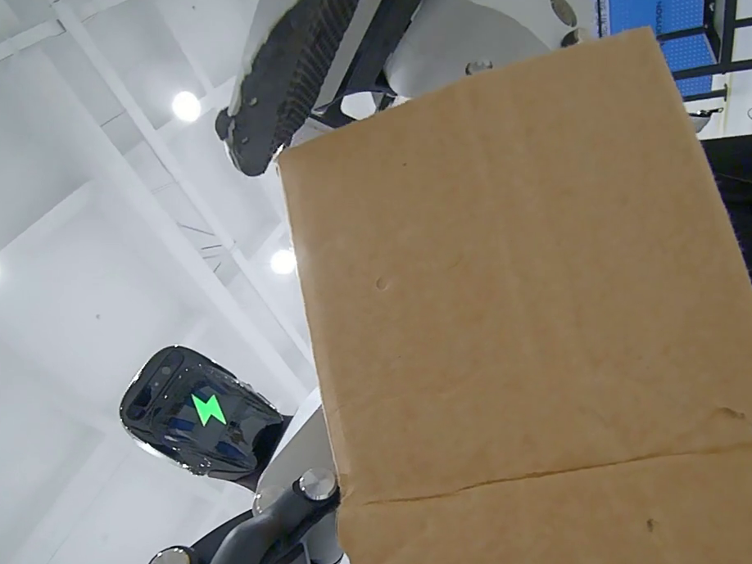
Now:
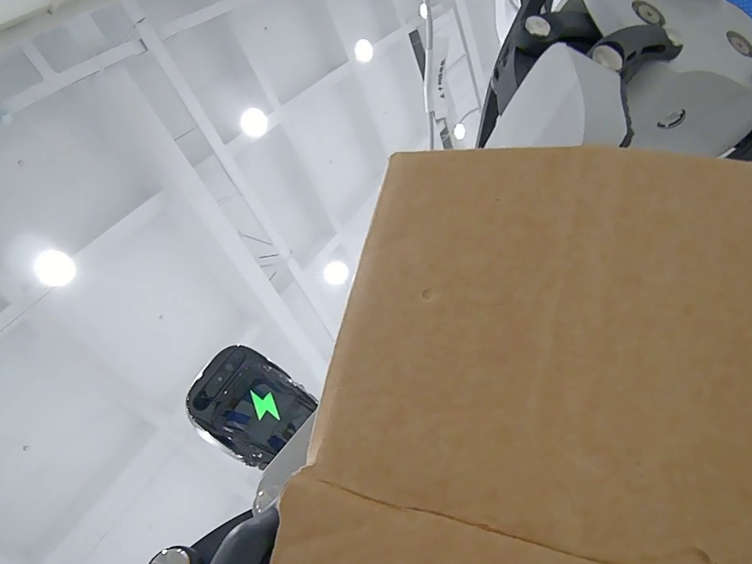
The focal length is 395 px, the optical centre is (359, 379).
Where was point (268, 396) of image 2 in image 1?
[211, 399]
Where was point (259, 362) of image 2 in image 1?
[200, 362]
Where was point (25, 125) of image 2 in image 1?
out of view
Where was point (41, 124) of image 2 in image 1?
out of view
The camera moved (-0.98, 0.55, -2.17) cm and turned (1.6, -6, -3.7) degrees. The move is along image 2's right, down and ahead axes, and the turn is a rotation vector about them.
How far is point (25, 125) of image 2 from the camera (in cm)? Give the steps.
In image 1: out of view, so can't triangulate
Depth by eye ≈ 317.5 cm
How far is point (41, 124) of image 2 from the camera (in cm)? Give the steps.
In image 1: out of view, so can't triangulate
Depth by eye ≈ 323.6 cm
